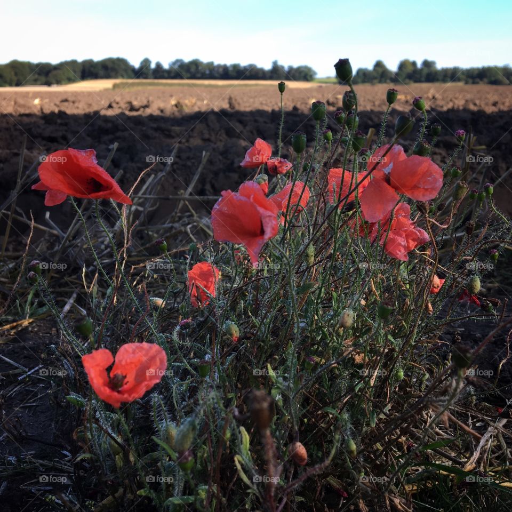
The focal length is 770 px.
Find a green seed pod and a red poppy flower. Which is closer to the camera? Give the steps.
Green seed pod: at (185, 434), depth ≈ 40.7 cm
Red poppy flower: at (77, 177), depth ≈ 50.2 cm
Compare the depths: 40.7 < 50.2
Closer: green seed pod
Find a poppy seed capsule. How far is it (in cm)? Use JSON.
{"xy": [261, 409], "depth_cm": 35.1}
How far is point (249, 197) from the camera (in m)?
0.448
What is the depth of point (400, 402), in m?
0.597
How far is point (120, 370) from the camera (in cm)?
45.5
